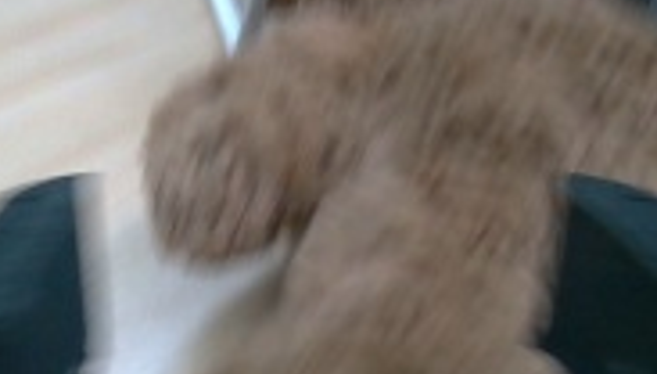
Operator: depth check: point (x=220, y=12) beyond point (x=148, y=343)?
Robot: Yep.
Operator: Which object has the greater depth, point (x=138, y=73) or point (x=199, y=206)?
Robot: Point (x=138, y=73).
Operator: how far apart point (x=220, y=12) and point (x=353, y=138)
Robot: 19.1 centimeters.
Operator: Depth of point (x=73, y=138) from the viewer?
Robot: 30.7 centimeters.
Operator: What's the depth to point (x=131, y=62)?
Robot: 34.9 centimeters.
